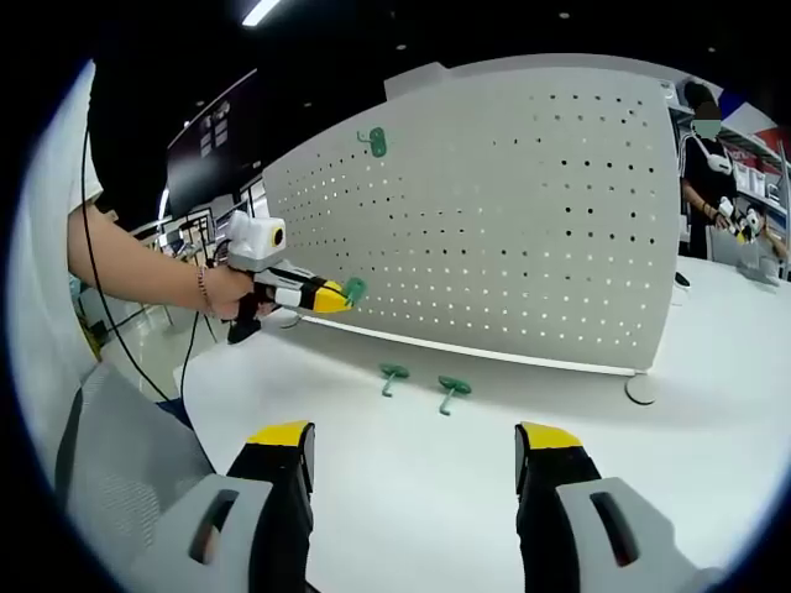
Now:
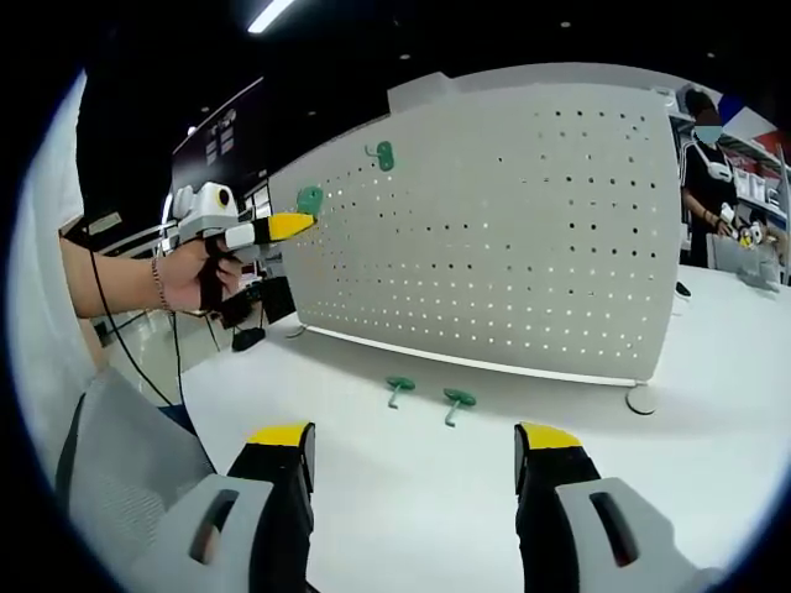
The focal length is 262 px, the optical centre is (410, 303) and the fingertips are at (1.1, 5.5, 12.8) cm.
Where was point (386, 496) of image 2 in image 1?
[380, 487]
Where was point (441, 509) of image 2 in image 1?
[436, 501]
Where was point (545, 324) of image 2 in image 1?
[542, 310]
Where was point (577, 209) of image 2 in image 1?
[573, 193]
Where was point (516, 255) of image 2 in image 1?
[511, 239]
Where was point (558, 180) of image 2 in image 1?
[553, 164]
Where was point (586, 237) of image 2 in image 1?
[583, 222]
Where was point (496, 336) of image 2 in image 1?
[491, 323]
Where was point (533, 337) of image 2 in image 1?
[529, 324]
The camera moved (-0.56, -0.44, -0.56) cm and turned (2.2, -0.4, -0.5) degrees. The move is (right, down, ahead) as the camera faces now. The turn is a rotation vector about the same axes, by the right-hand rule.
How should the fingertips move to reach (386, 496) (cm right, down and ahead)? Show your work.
Match in image 1: (380, 487)
Lens distortion: too large to triangulate
Depth by eye ≈ 19.8 cm
Right of the camera ≈ -2.3 cm
Down from the camera ≈ 18.2 cm
From the fingertips = (right, down, depth) − fingertips = (-2.3, 18.2, 19.8) − (1.1, 5.5, 12.8) = (-3.4, 12.7, 7.0) cm
Between the fingers? no
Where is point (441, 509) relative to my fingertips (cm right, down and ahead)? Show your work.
Match in image 1: (436, 501)
Lens distortion: too large to triangulate
Depth by eye ≈ 17.7 cm
Right of the camera ≈ 2.8 cm
Down from the camera ≈ 18.2 cm
From the fingertips = (right, down, depth) − fingertips = (2.8, 18.2, 17.7) − (1.1, 5.5, 12.8) = (1.7, 12.7, 4.9) cm
Between the fingers? no
